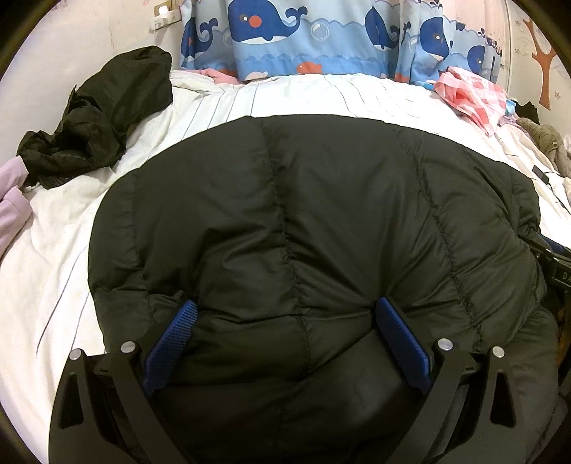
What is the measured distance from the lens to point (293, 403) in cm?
8.2

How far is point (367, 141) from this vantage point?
17.0 centimetres

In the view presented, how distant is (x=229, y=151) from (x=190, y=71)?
0.77m

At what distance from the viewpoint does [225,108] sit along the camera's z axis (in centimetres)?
48.4

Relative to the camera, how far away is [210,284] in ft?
0.39

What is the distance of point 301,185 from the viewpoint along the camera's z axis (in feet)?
0.48

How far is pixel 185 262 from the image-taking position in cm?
12.5

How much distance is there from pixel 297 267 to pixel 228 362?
0.07 metres

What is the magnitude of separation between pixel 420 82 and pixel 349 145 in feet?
2.74

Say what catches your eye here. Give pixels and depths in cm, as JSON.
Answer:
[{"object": "puffy jacket", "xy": [321, 221], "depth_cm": 13.8}]

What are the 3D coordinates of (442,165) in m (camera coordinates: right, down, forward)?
(0.155, -0.073, 0.168)

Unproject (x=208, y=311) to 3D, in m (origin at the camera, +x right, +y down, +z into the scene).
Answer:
(-0.044, 0.041, 0.114)

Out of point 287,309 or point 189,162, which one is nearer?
point 287,309

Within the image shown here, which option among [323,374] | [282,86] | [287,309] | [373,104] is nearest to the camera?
[323,374]

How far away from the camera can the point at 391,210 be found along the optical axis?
0.14 metres

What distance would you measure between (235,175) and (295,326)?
10.6 cm

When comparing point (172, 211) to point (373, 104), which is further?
point (373, 104)

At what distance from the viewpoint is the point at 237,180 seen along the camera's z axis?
146 millimetres
